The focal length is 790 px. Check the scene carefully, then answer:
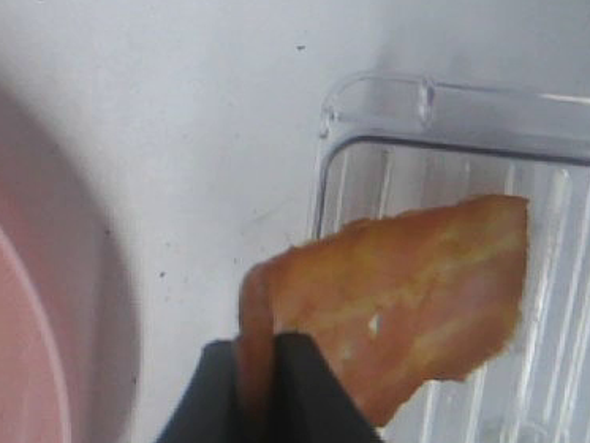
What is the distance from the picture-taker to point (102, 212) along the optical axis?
0.218 meters

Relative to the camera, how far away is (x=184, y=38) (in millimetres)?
205

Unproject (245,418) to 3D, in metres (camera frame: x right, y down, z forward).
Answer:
(-0.006, 0.024, 0.097)

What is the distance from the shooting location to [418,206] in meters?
0.215

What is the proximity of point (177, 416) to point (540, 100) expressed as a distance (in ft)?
0.481

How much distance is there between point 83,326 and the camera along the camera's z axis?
0.227 m

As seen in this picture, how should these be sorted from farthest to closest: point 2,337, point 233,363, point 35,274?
1. point 2,337
2. point 35,274
3. point 233,363

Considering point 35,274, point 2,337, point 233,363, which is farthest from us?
point 2,337

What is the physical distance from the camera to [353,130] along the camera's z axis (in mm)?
210

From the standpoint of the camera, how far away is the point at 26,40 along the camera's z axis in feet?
0.679

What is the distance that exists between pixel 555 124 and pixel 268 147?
0.244 ft

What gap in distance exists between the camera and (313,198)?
215 millimetres

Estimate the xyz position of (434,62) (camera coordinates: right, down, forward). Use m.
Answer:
(0.036, -0.041, 0.205)

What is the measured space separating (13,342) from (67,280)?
22 millimetres

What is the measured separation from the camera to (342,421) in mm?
92

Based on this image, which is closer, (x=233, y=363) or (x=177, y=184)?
(x=233, y=363)

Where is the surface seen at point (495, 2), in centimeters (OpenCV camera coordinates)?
(5.0, -5.5, 20.1)

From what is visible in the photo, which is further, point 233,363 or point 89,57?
point 89,57

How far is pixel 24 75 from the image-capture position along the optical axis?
0.688 ft

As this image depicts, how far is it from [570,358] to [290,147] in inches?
3.75

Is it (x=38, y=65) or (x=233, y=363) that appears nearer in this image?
(x=233, y=363)

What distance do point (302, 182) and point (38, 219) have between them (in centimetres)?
7.5

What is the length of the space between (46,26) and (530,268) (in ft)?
0.475
